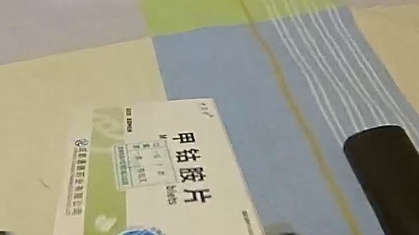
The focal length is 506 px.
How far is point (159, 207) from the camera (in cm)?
17.5
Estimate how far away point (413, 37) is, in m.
0.316
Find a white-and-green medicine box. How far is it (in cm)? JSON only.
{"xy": [161, 220], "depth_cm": 16.9}
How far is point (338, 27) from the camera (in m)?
0.325
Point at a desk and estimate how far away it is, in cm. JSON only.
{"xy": [37, 45], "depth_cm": 32.3}
